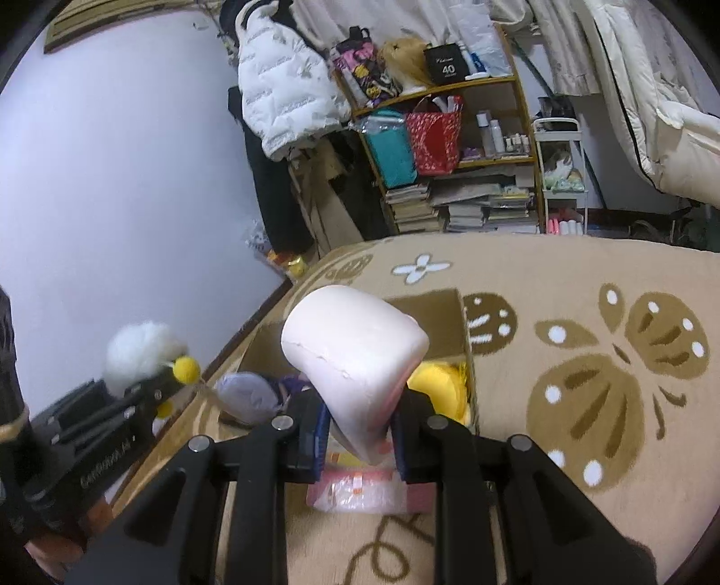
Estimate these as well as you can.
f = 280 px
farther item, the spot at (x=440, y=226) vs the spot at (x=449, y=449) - the spot at (x=440, y=226)
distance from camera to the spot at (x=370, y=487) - 23.3 centimetres
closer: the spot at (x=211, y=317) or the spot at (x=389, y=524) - the spot at (x=389, y=524)
